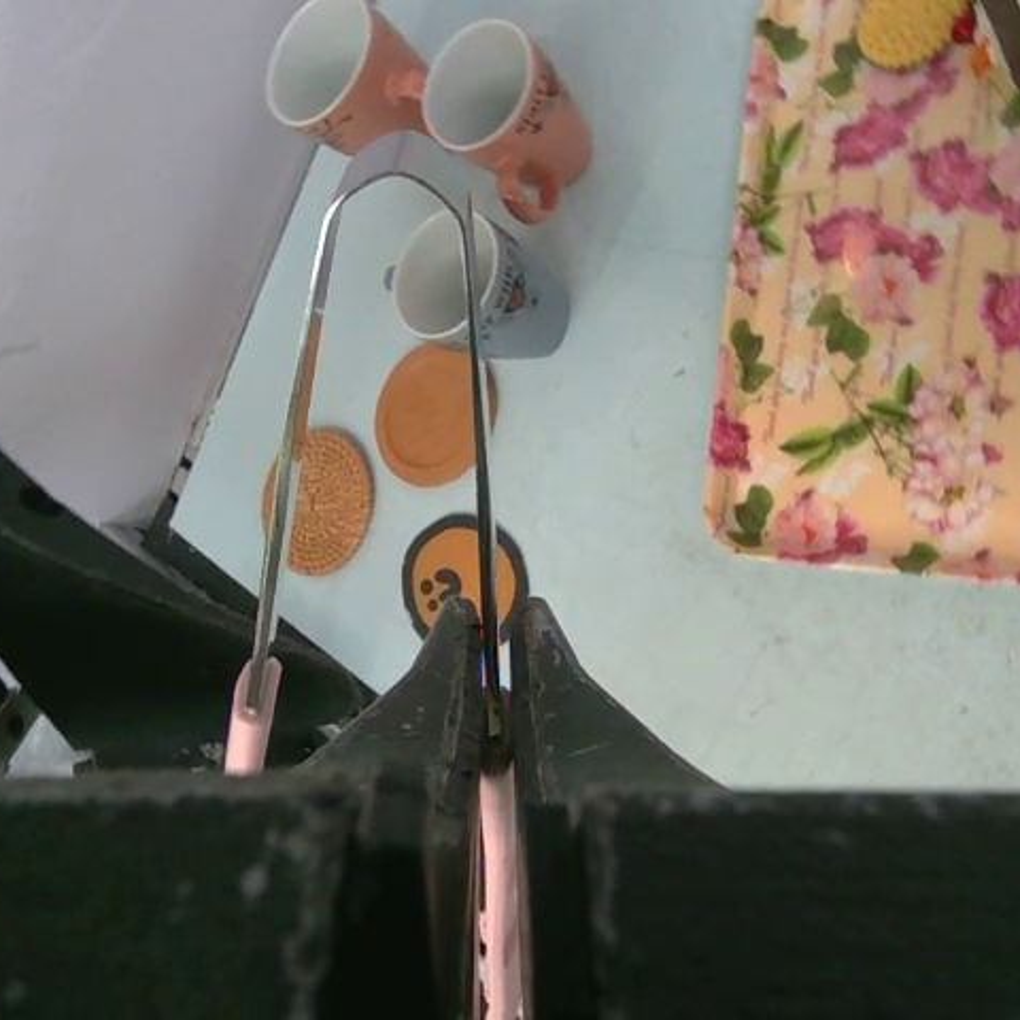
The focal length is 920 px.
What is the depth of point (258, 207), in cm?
73.3
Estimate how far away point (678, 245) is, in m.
0.488
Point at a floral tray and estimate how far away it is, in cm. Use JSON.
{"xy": [999, 415], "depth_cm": 38.5}
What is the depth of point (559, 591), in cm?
50.0
